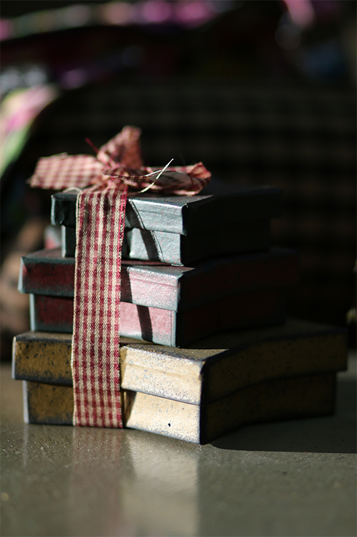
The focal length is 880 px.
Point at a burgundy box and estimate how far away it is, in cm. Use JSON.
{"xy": [170, 295], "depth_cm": 26.2}
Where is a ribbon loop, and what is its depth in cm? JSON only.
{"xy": [105, 259], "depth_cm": 27.2}
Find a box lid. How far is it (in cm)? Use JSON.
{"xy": [195, 362], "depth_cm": 25.9}
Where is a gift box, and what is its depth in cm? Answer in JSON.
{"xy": [195, 378], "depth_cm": 25.9}
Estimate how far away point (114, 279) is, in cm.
27.1
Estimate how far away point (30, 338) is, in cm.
28.1
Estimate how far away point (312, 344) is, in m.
0.292
